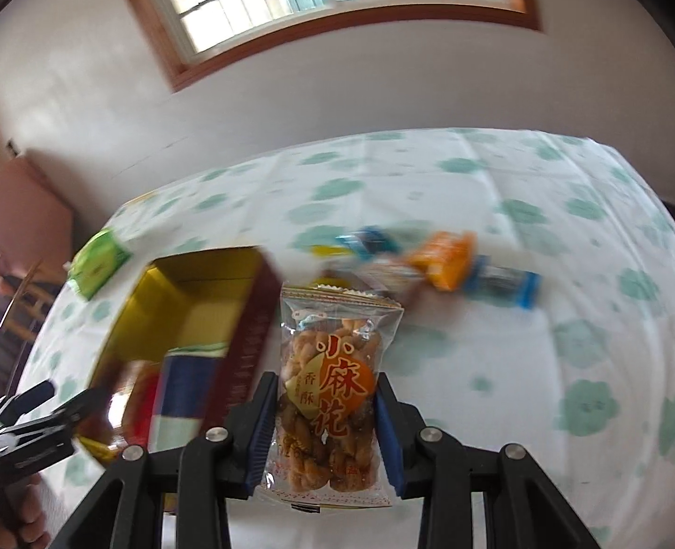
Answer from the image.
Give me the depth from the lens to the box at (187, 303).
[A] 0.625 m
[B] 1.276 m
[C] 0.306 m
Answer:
[C]
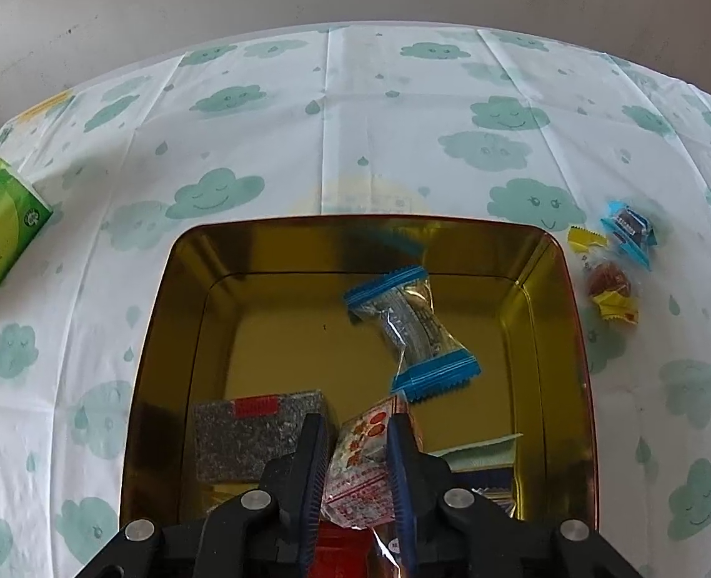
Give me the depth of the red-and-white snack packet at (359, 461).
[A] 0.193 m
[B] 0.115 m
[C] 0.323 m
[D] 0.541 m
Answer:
[B]
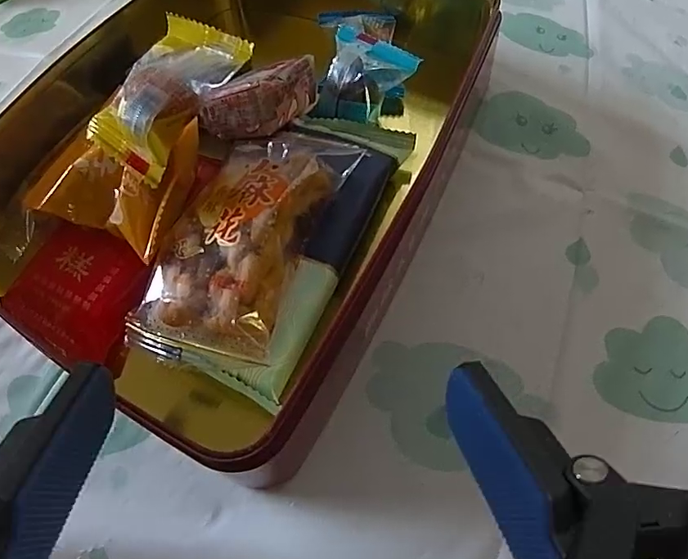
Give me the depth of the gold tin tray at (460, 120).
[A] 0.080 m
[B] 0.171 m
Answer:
[B]
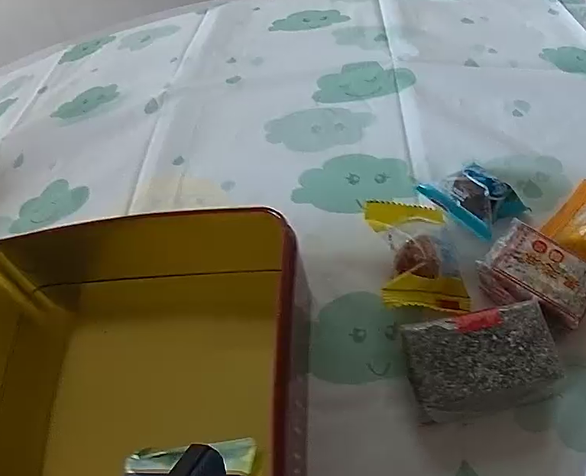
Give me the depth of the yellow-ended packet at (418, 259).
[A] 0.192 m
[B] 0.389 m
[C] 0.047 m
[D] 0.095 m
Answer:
[A]
